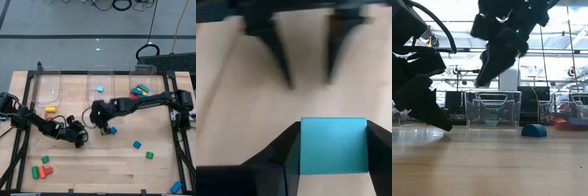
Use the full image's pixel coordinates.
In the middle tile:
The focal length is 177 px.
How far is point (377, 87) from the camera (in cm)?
21.9
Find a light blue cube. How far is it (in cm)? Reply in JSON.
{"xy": [333, 144], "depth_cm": 9.1}
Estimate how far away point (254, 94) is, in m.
0.201
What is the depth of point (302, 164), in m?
0.087
